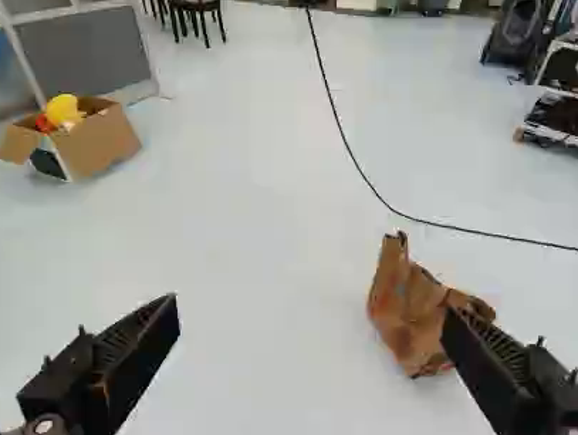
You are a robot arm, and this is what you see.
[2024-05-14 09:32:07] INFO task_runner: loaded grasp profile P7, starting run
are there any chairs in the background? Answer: yes, there are some dark chairs near the top left.
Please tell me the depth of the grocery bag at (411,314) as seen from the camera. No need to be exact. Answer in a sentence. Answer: Its depth is about 3 ft.
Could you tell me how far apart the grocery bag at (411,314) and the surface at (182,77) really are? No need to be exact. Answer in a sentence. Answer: I get 10 ft.
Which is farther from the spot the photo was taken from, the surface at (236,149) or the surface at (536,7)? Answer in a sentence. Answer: I'd go with the surface at (536,7).
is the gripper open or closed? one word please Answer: open
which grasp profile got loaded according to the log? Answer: profile P7
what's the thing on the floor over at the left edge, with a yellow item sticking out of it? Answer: an open cardboard box
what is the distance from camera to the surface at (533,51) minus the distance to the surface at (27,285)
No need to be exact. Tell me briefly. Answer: Roughly 6 ft.
